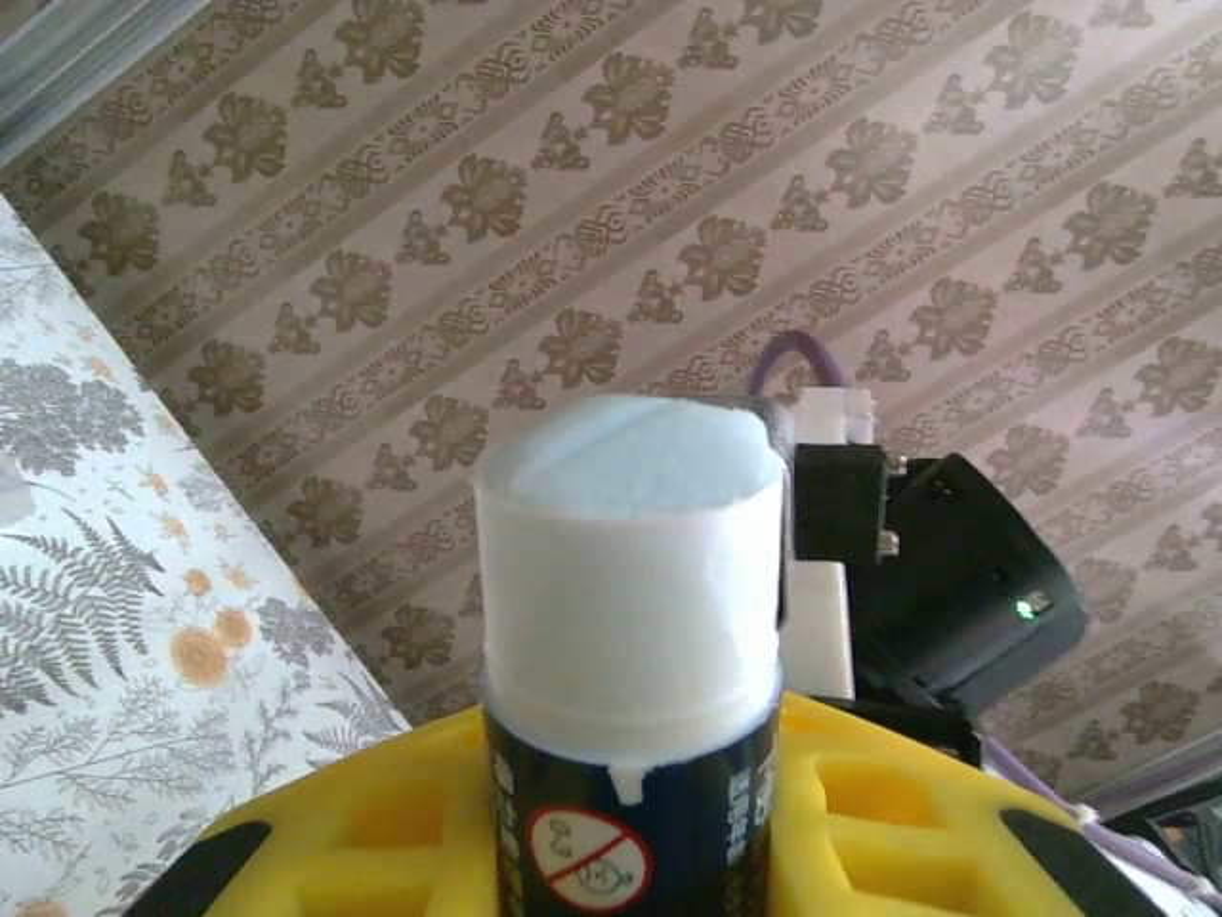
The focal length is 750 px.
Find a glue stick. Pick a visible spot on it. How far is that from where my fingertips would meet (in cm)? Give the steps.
Where the fingertips would meet: at (631, 732), depth ≈ 9.4 cm
Glue stick: at (631, 514), depth ≈ 4.6 cm
Forward = object depth - fingertip depth = 4.6 - 9.4 = -4.8 cm
Right of the fingertips ≈ -0.1 cm
Down from the fingertips ≈ -3.1 cm
Distance = √(forward² + right² + down²) = √((-4.8)² + (-0.1)² + (-3.1)²) = 5.7 cm
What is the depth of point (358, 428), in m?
0.639
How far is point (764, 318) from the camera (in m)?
0.607
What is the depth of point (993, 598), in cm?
19.9
